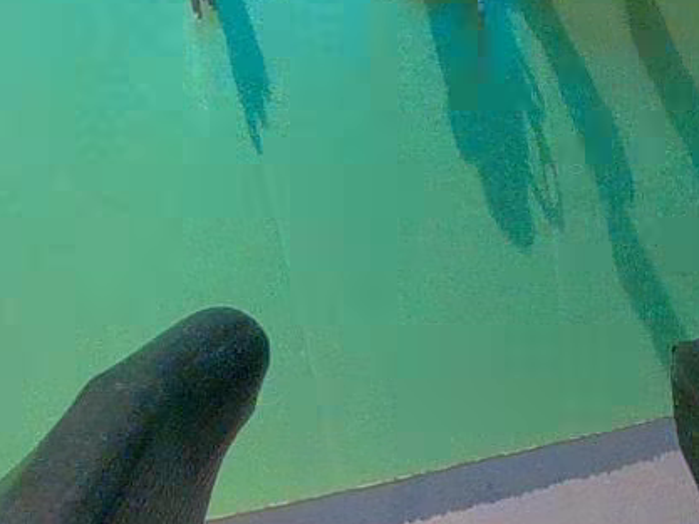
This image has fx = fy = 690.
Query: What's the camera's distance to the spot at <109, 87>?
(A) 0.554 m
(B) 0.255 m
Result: (B) 0.255 m
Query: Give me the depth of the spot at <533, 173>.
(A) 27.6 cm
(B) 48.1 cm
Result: (A) 27.6 cm
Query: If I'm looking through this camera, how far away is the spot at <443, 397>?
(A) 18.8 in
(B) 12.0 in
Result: (B) 12.0 in
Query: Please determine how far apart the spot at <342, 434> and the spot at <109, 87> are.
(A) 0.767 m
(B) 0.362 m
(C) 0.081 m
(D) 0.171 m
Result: (D) 0.171 m
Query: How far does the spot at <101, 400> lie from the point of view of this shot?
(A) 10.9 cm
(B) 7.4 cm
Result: (B) 7.4 cm
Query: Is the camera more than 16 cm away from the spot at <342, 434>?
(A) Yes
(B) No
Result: (A) Yes
